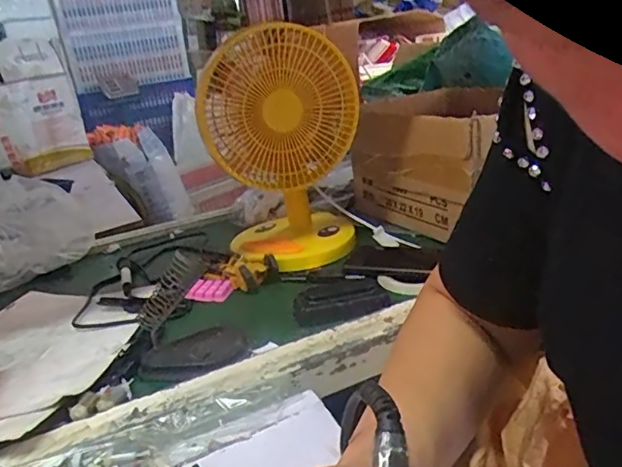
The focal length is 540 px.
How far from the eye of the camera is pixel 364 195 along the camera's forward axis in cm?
91.0

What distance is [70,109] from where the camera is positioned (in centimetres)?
179.0

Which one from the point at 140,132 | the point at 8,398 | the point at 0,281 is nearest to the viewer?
the point at 8,398

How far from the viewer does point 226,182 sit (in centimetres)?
276.4

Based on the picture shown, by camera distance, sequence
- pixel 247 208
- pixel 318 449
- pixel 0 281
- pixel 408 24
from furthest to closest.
pixel 408 24 → pixel 247 208 → pixel 0 281 → pixel 318 449

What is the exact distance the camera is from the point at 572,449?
586mm

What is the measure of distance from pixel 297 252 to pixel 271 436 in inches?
13.78

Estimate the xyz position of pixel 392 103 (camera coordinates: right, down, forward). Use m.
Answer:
(0.144, -0.230, 0.948)

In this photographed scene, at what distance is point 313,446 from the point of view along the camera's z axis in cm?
44.1

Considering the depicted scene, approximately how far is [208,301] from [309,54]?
348mm

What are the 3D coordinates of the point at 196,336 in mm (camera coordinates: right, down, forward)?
(-127, 114, 595)

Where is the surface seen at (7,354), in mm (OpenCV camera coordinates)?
(-362, 144, 637)

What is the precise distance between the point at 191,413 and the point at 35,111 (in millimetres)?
1445

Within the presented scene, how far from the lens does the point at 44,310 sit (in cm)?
75.0

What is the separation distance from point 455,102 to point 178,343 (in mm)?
695

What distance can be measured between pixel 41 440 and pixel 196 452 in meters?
0.138

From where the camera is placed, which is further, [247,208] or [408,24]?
[408,24]

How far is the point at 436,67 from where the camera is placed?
107.4 cm

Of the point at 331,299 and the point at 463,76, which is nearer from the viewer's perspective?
the point at 331,299

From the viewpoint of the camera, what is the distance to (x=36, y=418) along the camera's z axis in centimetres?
48.1

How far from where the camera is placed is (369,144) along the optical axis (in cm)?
94.5

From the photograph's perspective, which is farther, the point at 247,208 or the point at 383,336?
the point at 247,208

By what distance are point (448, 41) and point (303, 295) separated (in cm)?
65.4
